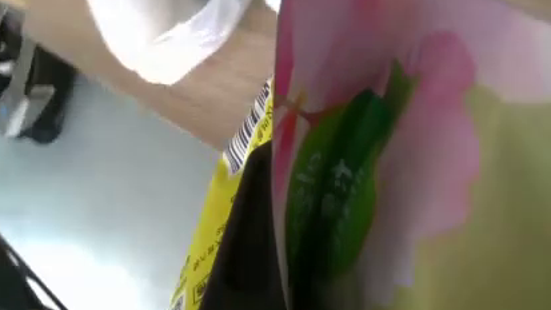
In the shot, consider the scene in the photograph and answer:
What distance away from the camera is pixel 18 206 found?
7.240 ft

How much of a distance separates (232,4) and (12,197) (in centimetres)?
227.9

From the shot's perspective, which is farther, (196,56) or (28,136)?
(28,136)

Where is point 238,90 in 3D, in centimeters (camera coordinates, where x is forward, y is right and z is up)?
(47.3, -4.0, 6.9)

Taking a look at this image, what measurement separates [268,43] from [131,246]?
1410 millimetres

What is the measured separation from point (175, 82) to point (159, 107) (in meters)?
0.040

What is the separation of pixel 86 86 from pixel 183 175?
80.2 cm

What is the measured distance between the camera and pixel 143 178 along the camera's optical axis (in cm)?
169.2

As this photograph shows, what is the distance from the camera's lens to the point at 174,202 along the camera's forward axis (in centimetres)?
158.0

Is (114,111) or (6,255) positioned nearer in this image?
(6,255)

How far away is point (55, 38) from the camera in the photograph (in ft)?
2.359

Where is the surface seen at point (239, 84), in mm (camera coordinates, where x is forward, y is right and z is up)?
(473, -39, 75)

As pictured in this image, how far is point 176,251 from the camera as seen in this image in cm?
153.6

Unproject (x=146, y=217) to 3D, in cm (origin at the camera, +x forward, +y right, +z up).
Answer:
(165.2, -49.8, -23.9)

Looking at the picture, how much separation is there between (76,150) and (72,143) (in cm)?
5.3

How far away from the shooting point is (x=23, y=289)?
0.482m

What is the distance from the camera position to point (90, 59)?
0.645 m

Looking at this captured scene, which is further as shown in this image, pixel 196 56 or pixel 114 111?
pixel 114 111

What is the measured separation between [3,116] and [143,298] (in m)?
1.055

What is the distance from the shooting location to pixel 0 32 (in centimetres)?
203.7

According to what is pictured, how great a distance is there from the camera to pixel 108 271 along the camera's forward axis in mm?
1717

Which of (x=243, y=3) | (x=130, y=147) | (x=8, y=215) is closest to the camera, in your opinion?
(x=243, y=3)

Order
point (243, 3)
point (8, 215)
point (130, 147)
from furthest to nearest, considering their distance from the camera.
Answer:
point (8, 215)
point (130, 147)
point (243, 3)
